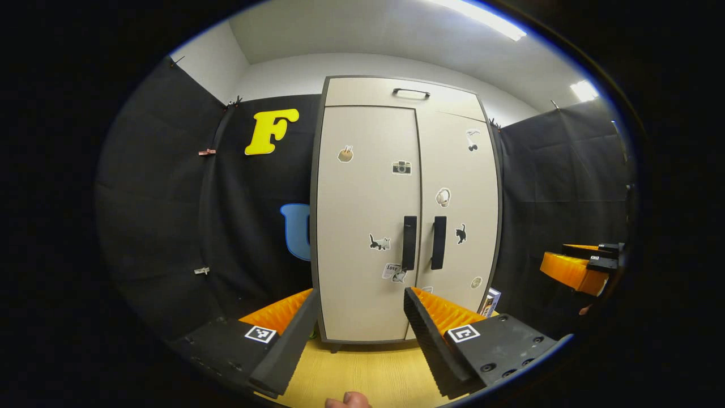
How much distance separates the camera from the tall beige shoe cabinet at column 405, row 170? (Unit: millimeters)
429
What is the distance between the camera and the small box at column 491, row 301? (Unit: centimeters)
43.8
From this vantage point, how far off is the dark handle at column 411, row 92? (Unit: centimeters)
43.4
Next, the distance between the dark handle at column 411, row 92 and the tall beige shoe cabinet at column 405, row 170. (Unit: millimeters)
297
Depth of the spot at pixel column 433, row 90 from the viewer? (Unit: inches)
17.0
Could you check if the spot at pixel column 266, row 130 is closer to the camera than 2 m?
Yes
